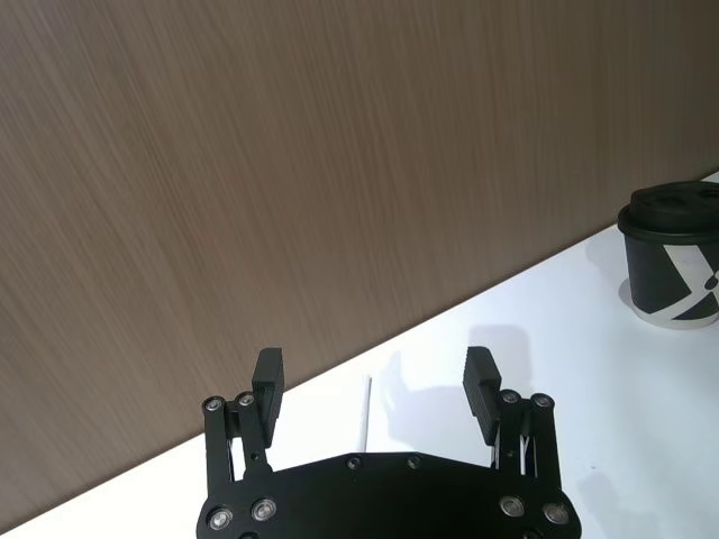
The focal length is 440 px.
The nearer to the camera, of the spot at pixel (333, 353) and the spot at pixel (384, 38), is the spot at pixel (384, 38).
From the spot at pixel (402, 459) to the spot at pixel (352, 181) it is 30.5 cm.
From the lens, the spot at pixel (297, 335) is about 42.0 cm away.
